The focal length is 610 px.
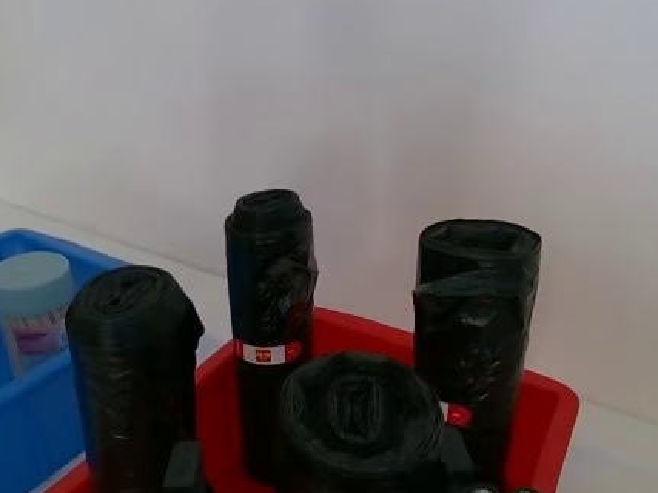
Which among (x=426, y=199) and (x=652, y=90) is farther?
(x=426, y=199)

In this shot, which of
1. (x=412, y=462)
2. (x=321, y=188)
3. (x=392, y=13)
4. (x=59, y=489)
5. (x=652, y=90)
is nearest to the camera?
(x=412, y=462)

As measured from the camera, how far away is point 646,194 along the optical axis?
345mm

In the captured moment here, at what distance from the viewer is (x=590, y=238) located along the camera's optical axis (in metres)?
0.370

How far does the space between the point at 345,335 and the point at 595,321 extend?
0.532 feet

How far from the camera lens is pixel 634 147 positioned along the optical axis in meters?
0.339

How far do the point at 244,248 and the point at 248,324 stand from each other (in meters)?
0.038

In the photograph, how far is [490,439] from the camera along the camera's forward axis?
0.261m

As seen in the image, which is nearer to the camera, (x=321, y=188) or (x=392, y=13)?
(x=392, y=13)

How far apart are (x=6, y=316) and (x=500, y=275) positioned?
29.6 cm

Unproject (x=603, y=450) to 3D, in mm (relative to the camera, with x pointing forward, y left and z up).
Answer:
(367, -165, -123)

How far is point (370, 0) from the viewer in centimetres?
38.3

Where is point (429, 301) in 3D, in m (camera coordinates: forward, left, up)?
(0.234, -0.038, -0.021)

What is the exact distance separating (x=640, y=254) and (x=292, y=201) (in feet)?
0.706

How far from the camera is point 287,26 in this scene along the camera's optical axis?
0.418 m

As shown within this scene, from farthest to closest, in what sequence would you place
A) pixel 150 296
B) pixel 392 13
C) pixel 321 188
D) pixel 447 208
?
pixel 321 188 → pixel 447 208 → pixel 392 13 → pixel 150 296

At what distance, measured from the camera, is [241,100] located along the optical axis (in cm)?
46.2

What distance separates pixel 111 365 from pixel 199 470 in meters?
0.053

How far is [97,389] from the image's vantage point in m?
0.191

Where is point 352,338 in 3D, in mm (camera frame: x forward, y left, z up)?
(354, -13, -54)

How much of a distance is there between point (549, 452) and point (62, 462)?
25.8 cm

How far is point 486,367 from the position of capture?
0.794 ft

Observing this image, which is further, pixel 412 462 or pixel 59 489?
pixel 59 489
